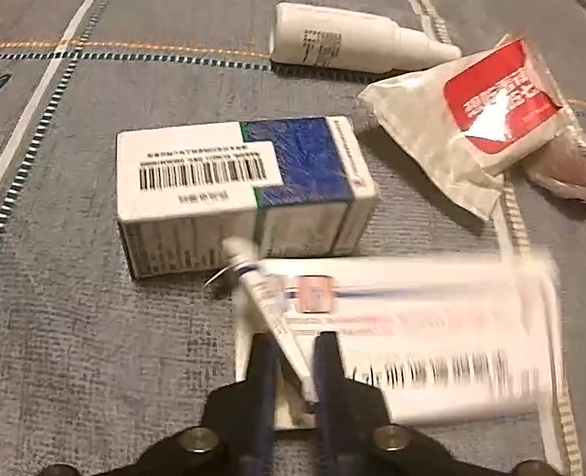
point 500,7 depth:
30.5 cm
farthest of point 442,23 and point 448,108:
point 442,23
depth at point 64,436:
11.6 cm
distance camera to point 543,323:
14.5 cm
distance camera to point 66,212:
15.6 cm
